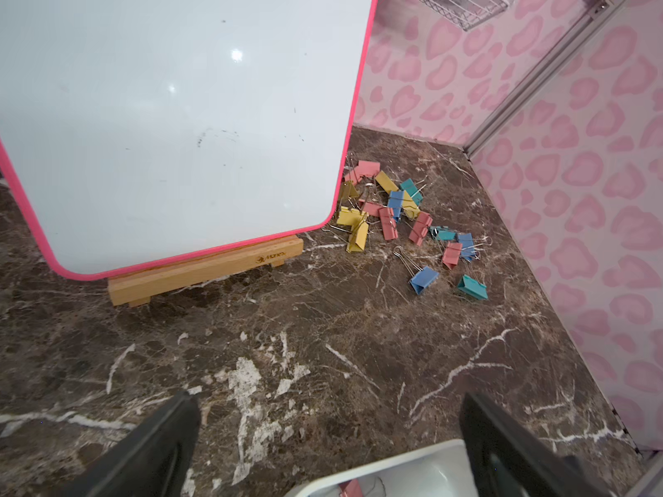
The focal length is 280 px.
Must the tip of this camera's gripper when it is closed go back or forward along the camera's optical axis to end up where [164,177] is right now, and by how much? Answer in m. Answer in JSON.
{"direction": "forward", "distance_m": 0.132}

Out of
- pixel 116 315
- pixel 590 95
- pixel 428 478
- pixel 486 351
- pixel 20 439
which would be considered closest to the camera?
pixel 20 439

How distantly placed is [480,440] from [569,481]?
31mm

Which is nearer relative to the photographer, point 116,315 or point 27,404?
point 27,404

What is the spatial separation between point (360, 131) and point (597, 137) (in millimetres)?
492

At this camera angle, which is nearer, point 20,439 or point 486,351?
point 20,439

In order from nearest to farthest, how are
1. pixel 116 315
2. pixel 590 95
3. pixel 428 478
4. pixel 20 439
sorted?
pixel 20 439
pixel 116 315
pixel 428 478
pixel 590 95

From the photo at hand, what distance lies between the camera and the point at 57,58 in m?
0.16

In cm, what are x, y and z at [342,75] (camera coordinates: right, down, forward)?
(1.1, -15.8, 27.0)

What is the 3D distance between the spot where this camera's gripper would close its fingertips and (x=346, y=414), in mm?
256

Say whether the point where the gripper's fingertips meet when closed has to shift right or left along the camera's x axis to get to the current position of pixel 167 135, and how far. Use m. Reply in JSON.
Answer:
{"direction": "left", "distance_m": 0.126}

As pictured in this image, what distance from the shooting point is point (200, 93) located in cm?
21.2

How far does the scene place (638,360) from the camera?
542 millimetres

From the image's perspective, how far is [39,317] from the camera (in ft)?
0.82

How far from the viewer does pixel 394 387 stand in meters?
0.36

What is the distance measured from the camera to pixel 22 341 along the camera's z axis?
0.24 m

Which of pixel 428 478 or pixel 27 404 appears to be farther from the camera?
pixel 428 478

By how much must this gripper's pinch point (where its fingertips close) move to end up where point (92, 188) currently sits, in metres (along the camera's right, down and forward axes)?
(-0.176, -0.092, 0.108)

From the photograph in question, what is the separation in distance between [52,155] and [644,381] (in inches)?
35.86

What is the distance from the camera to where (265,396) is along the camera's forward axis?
11.56 inches

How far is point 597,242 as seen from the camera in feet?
1.94

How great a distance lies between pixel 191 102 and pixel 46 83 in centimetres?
8.0

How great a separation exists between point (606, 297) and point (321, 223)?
25.03 inches

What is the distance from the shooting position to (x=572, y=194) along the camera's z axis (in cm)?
62.4

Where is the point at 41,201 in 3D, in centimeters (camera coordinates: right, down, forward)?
(-20.1, -3.0, 19.1)

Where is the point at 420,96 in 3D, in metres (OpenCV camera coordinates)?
(0.204, -0.327, 0.638)

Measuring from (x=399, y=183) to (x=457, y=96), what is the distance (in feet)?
0.93
